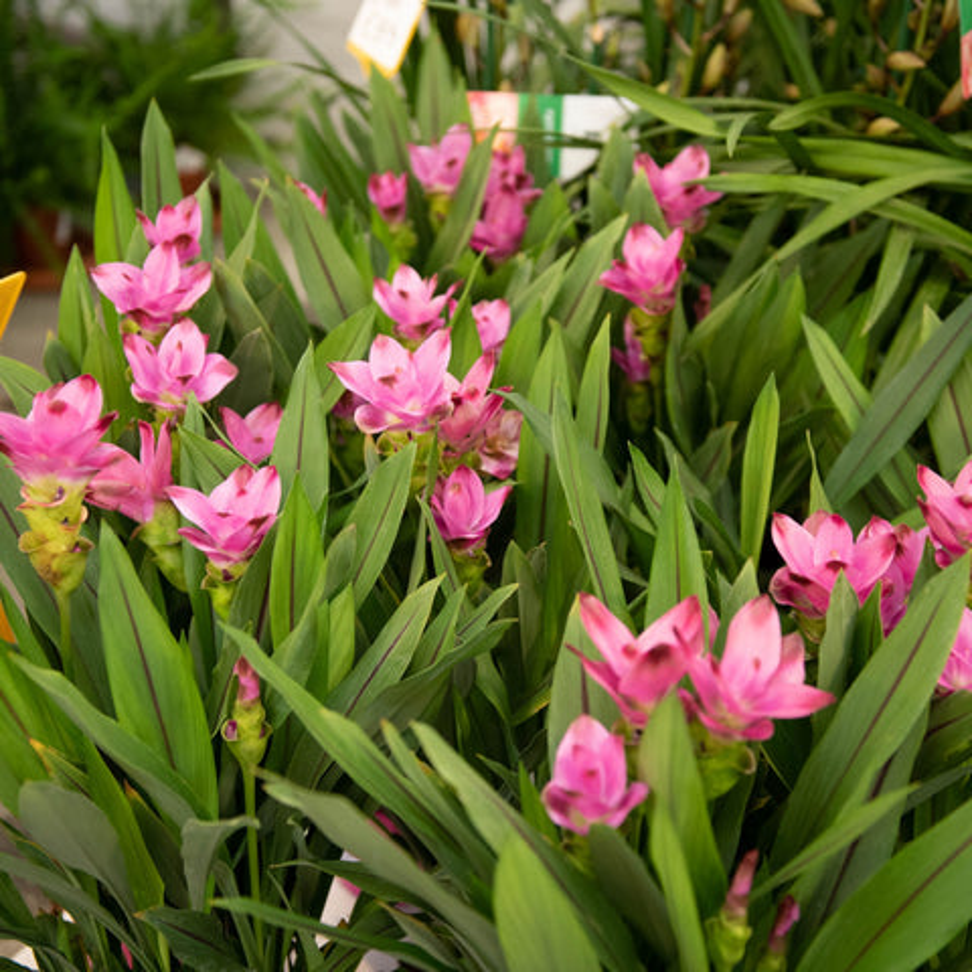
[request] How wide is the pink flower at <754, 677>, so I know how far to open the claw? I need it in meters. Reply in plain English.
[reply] Around 0.066 meters across.
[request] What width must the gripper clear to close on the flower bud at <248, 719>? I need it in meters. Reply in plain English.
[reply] Approximately 0.022 meters.
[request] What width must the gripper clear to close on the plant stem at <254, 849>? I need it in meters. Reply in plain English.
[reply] 0.006 meters or so.
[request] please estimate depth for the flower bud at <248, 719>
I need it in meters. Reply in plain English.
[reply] It's 0.867 meters away.
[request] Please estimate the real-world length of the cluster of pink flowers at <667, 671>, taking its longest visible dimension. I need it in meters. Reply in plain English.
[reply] I'd say 0.137 meters.
